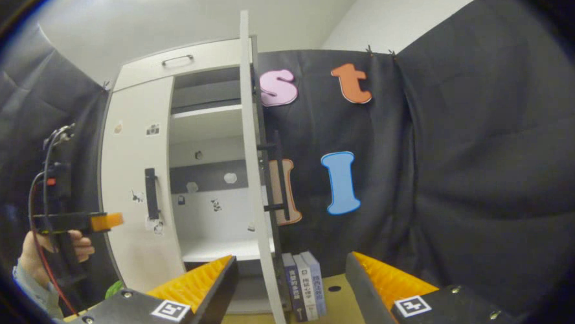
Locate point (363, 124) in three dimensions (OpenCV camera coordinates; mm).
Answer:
(379, -214, 973)

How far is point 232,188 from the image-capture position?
0.805 metres

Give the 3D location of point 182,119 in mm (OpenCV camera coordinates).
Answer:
(-315, -147, 554)

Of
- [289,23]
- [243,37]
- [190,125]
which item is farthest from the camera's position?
[289,23]

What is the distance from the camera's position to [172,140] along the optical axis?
73.1cm

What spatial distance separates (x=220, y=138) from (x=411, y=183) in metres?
0.956

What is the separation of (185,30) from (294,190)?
222.2 centimetres

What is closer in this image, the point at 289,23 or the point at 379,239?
the point at 379,239

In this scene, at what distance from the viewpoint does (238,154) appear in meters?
0.827

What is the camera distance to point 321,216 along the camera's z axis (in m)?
0.908

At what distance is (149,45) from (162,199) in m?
2.355

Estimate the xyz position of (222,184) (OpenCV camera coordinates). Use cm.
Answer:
(-26.3, 10.1, 80.3)

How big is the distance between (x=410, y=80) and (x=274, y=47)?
201.1cm

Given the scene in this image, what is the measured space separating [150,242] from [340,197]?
79.1 centimetres

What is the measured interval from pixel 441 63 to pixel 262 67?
0.943 m

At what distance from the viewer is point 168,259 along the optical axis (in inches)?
17.38

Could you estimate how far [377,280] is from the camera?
3.89 inches

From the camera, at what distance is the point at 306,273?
55.6cm

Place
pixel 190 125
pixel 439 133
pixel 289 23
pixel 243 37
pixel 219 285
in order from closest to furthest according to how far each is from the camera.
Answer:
pixel 219 285
pixel 243 37
pixel 190 125
pixel 439 133
pixel 289 23

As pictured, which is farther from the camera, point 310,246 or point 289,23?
point 289,23

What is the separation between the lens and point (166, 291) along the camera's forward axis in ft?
0.256

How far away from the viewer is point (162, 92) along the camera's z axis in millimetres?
528
